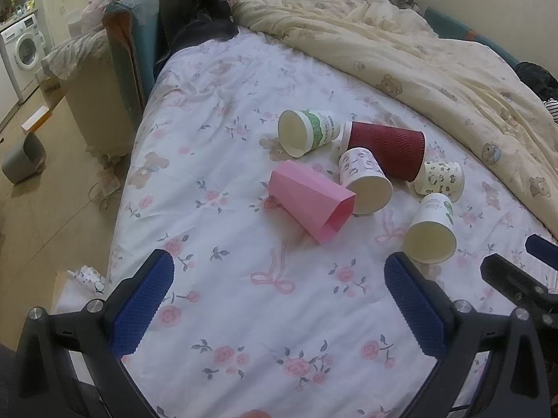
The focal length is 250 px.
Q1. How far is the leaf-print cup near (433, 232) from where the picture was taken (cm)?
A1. It's roughly 25.0 centimeters from the lens.

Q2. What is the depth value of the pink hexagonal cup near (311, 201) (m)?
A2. 0.266 meters, roughly.

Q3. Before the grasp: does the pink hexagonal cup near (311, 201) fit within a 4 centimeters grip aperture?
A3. nope

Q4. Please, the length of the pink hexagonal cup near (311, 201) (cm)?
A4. close to 10.7 centimeters

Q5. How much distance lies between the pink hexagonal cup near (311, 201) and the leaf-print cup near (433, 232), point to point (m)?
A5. Estimated: 0.153 meters.

